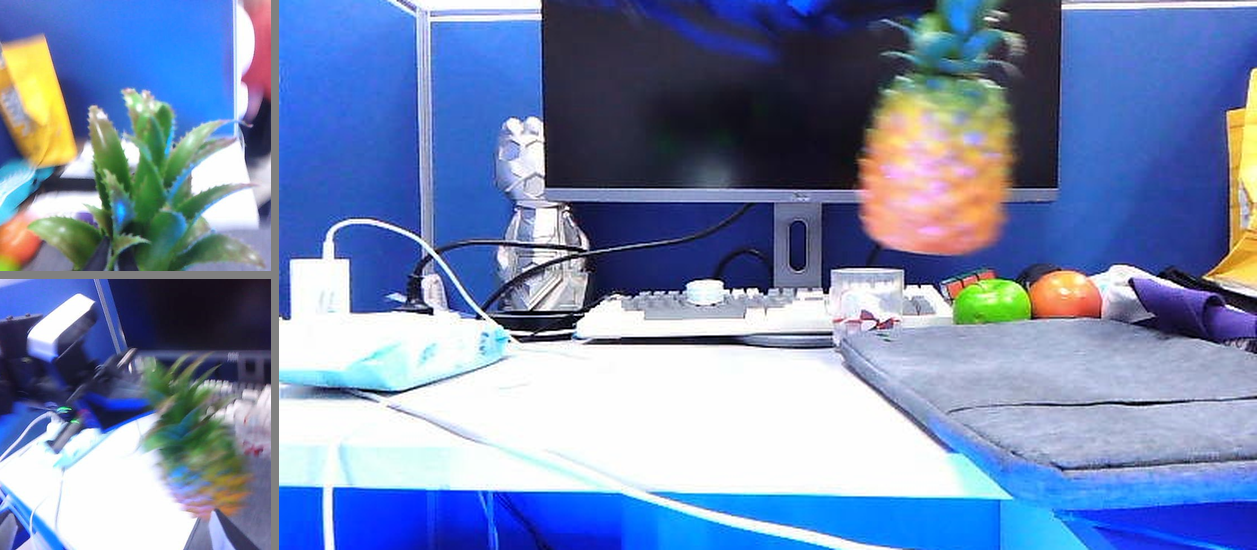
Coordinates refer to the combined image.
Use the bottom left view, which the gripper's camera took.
Would moving the gripper 10 inches in its pointing direction leave it still before the pineapple at <201, 449>?
No
How far is the pineapple at <201, 449> displaced sideways from the gripper fingers?
2.6 inches to the right
